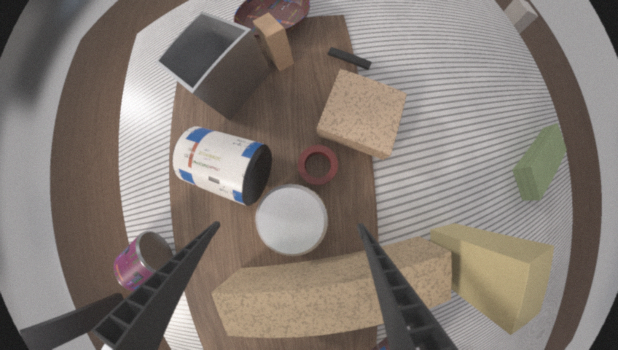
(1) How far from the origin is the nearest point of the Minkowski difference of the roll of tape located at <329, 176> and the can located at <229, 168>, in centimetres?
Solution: 3.3
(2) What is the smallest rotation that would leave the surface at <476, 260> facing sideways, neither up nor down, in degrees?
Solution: 0
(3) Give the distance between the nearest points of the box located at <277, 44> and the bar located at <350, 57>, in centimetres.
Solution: 5.3
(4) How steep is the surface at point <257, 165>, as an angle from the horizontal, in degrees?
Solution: 89
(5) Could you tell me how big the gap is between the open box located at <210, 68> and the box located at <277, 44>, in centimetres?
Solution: 1.2
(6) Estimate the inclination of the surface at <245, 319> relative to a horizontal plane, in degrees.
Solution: 0
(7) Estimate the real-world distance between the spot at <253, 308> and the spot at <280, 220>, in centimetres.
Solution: 10.2
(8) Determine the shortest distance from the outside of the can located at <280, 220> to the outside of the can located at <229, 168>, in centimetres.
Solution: 0.5
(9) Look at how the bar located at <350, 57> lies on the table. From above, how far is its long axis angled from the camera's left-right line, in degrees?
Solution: 25
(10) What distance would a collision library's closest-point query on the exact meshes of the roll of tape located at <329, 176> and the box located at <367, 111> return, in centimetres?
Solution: 1.4
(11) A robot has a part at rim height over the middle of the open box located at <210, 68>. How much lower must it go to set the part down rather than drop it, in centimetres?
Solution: 9.4
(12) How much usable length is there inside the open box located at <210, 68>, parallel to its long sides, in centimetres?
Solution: 10.0
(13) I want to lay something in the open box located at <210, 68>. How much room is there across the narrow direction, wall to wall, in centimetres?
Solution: 8.8
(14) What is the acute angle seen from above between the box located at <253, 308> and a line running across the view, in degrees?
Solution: 11
